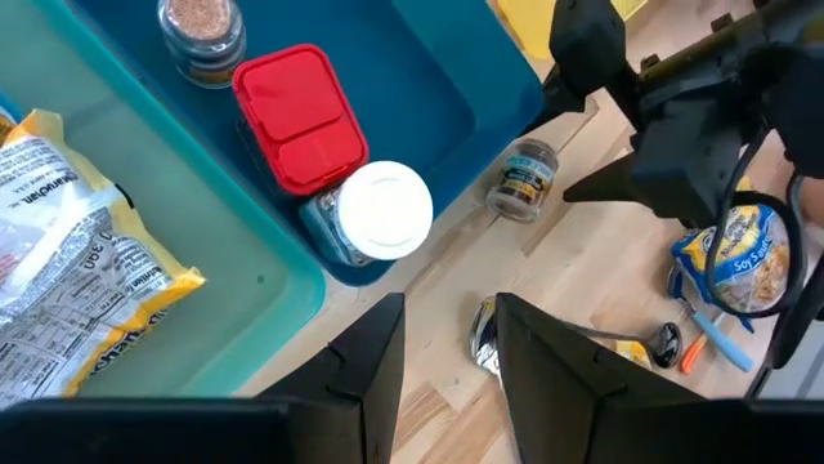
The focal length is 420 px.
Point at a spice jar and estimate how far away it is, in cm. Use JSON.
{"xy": [204, 30], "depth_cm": 20.0}
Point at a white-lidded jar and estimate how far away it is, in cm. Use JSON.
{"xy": [383, 213], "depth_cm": 18.1}
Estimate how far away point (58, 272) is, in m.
0.18
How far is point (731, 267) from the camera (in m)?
0.39
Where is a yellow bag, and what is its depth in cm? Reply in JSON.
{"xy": [65, 272], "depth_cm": 18.2}
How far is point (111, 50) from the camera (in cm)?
18.1
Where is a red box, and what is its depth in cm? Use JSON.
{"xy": [299, 117], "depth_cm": 19.3}
